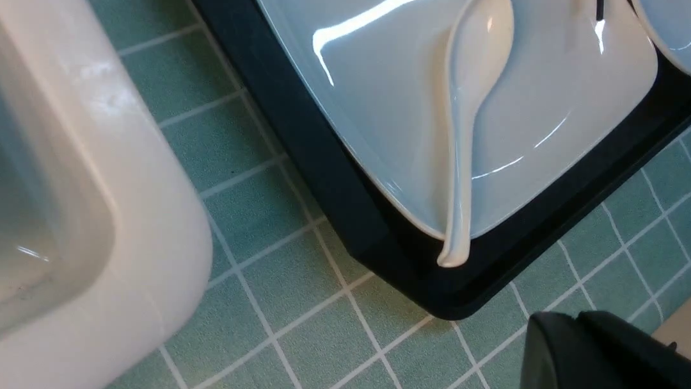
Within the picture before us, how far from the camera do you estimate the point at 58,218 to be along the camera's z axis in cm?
25.5

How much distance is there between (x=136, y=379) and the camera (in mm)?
265

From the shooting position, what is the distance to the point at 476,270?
0.34m

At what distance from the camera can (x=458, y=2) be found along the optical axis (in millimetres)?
361

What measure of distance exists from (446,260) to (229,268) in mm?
112

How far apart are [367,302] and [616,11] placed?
0.867 ft

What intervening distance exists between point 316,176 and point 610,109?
0.720 feet

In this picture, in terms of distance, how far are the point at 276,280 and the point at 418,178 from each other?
0.10 metres

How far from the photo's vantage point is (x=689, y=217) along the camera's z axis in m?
0.42

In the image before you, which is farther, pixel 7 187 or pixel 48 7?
pixel 7 187

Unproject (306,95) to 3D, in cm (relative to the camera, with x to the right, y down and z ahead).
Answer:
(-2.0, -4.9, 28.9)

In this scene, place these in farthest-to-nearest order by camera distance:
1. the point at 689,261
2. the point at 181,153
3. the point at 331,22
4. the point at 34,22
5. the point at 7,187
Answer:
the point at 689,261
the point at 331,22
the point at 181,153
the point at 7,187
the point at 34,22

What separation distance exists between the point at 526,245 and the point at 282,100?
0.18 m

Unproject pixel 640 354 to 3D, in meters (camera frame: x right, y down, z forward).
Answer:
(0.050, 0.027, 0.098)

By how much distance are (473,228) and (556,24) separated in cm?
16.4

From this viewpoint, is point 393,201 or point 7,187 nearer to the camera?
point 7,187

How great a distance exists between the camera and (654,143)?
406mm

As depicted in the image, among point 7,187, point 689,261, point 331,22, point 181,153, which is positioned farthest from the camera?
point 689,261

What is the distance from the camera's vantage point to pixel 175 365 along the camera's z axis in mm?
272

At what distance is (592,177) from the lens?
0.38m

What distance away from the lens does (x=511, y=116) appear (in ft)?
1.18

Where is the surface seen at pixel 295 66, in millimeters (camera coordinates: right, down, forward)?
(-25, -65, 296)

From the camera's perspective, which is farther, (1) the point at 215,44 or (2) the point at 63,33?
(1) the point at 215,44
